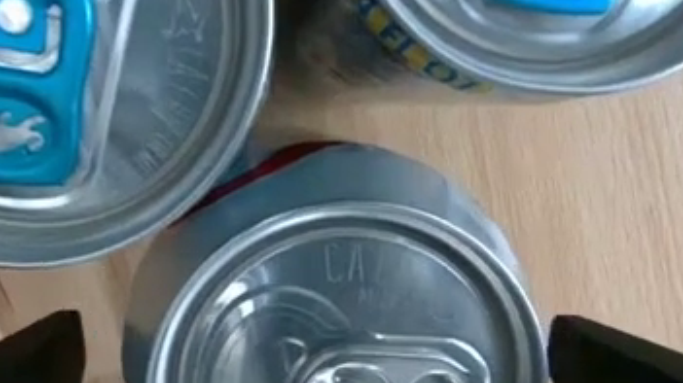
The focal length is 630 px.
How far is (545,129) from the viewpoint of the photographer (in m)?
0.259

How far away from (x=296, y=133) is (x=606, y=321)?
151 millimetres

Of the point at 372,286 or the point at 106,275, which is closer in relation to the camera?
the point at 372,286

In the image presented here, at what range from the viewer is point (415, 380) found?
0.085 m

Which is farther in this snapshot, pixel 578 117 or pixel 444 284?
pixel 578 117

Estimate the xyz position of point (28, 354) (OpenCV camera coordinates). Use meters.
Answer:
(-0.042, 0.022, 0.079)

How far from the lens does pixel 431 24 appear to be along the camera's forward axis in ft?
0.223

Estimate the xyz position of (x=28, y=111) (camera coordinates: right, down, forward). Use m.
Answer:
(-0.032, -0.008, 0.062)

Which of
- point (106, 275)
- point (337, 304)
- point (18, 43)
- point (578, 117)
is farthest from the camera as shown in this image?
point (578, 117)

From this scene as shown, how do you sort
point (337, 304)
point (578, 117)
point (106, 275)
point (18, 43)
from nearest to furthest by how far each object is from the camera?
point (18, 43), point (337, 304), point (106, 275), point (578, 117)

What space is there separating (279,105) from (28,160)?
0.586 feet

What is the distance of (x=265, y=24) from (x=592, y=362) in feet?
0.229

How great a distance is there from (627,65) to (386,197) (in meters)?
0.031

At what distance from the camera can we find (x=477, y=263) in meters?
0.085

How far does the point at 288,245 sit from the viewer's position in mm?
80

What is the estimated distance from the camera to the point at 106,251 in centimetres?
6.7

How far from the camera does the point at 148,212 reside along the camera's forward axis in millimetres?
68

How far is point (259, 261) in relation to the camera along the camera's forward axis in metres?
0.079

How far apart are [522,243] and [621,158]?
0.052 meters

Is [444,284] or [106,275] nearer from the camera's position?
[444,284]

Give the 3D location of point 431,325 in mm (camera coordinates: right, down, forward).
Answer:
(12, 18, 85)

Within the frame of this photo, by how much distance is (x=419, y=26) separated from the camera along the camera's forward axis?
0.220 feet
